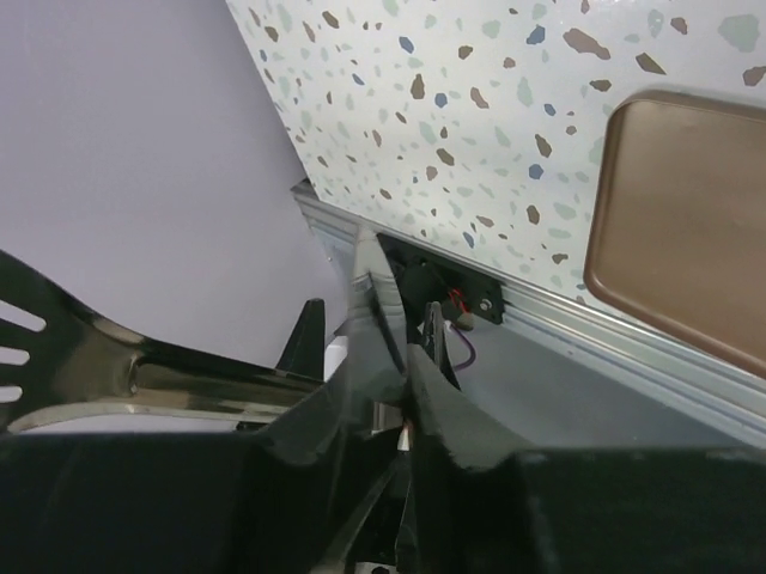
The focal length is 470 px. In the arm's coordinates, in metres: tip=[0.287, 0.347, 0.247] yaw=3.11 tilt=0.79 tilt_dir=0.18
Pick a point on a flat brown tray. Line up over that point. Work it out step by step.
Flat brown tray: pixel (682, 215)
Where the gripper would land: (712, 51)
Offset right in the picture: about 0.038 m (measured parallel to the ground, though from here the point appears left of the landing spot)
Offset up in the picture: about -0.097 m
Picture right, in the arm's axes = (cos(yaw), sin(yaw)) = (cos(3.11), sin(3.11)) = (-1.000, 0.032)
Picture up, in the arm's axes = (-sin(yaw), cos(yaw)) = (-0.032, -1.000)
Move = offset right * picture right + offset up * picture up = 0.038 * (-1.000, 0.032) + (-0.097) * (-0.032, -1.000) = (-0.035, 0.098) m
New position = tip + move = (0.287, 0.347) + (-0.035, 0.098) = (0.252, 0.445) m
Distance to move = sqrt((-0.035)^2 + 0.098^2) = 0.104 m
Already lined up (within 0.02 m)? 0.104 >= 0.02, so no
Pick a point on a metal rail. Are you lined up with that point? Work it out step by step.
Metal rail: pixel (575, 324)
Where the gripper would land: (712, 51)
Offset right in the picture: about 0.022 m (measured parallel to the ground, though from here the point appears left of the landing spot)
Offset up in the picture: about -0.275 m
Picture right, in the arm's axes = (cos(yaw), sin(yaw)) = (cos(3.11), sin(3.11)) = (-1.000, 0.032)
Picture up, in the arm's axes = (-sin(yaw), cos(yaw)) = (-0.032, -1.000)
Move = offset right * picture right + offset up * picture up = 0.022 * (-1.000, 0.032) + (-0.275) * (-0.032, -1.000) = (-0.013, 0.276) m
New position = tip + move = (0.287, 0.347) + (-0.013, 0.276) = (0.274, 0.623) m
Distance to move = sqrt((-0.013)^2 + 0.276^2) = 0.276 m
Lined up (within 0.02 m)? 0.276 >= 0.02, so no
